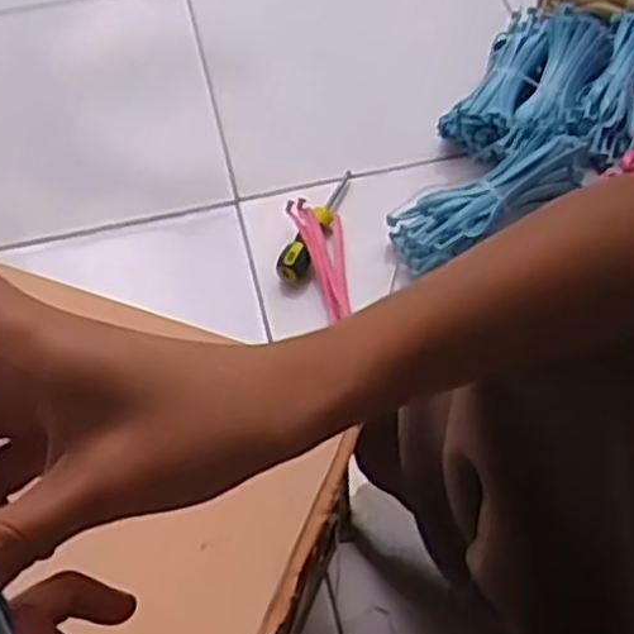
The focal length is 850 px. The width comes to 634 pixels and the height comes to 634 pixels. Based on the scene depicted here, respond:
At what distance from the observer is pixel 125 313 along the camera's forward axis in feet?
1.889

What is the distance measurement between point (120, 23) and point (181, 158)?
0.343 m

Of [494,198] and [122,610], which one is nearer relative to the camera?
[122,610]

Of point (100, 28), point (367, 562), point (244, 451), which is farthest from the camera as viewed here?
point (100, 28)

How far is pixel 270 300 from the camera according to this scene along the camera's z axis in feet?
2.874

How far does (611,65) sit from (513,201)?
221 millimetres

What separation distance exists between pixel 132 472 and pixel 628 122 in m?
0.821

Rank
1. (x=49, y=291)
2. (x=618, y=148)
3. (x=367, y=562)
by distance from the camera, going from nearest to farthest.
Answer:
(x=49, y=291) → (x=367, y=562) → (x=618, y=148)

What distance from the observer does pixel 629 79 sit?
0.920 meters

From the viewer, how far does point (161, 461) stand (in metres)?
0.222

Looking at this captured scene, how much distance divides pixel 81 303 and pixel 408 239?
1.186ft

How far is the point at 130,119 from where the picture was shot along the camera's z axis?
1.471 meters

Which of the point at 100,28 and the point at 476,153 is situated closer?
the point at 476,153

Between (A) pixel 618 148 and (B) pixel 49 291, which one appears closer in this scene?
(B) pixel 49 291

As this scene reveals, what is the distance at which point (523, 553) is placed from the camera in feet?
1.324

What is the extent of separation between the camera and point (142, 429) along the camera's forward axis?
22.0 cm

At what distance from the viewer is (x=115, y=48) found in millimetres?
1304

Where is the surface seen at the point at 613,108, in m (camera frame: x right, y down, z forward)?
(0.312, -0.220, 0.902)

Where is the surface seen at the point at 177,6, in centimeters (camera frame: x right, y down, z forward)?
(-18.9, -42.2, 118.9)

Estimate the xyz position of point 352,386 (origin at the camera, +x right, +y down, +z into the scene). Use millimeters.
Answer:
(10, 20, 247)

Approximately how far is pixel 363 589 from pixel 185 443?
0.509m

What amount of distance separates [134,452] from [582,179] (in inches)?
29.05

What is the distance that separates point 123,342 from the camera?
225mm
